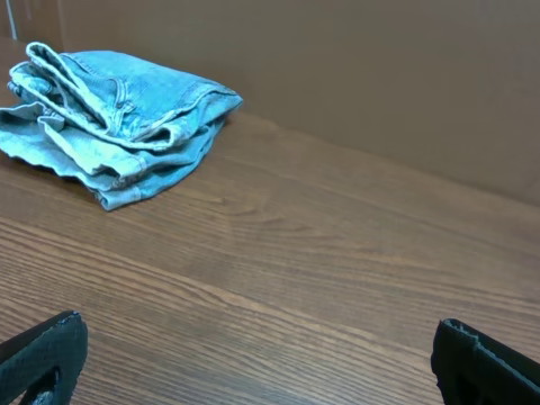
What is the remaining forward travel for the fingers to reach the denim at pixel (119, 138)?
297 mm or so.
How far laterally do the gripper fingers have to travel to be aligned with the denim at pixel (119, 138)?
Looks like 148 mm left.
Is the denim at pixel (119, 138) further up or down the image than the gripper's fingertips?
The denim at pixel (119, 138) is further up in the image.
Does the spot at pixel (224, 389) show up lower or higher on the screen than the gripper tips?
In the camera image, the spot at pixel (224, 389) appears lower than the gripper tips.
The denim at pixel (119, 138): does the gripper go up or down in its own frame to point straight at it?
Shift down.
